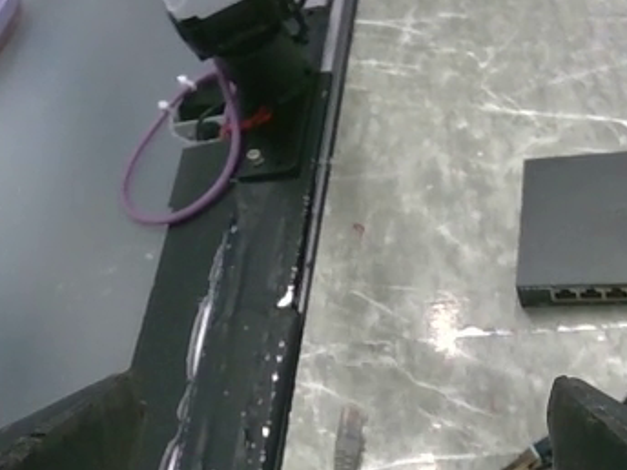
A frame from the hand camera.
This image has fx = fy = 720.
[INFO] sensor-to-surface at column 146, row 237 distance (mm): 596
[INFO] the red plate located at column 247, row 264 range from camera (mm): can't see any red plate
[INFO] counter pixel: column 500, row 19
